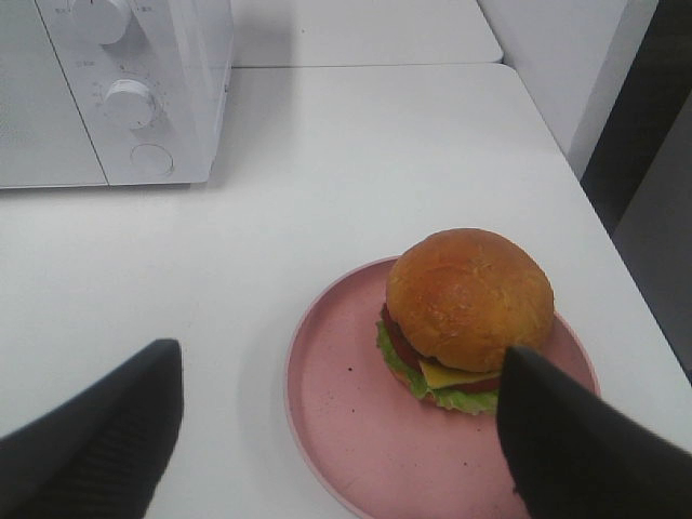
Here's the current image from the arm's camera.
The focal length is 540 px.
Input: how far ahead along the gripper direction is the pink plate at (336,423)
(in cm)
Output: approx. 18.9 centimetres
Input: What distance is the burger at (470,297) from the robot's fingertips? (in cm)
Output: approx. 21.0 centimetres
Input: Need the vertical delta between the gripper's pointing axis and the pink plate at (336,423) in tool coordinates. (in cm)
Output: down 16.8 centimetres
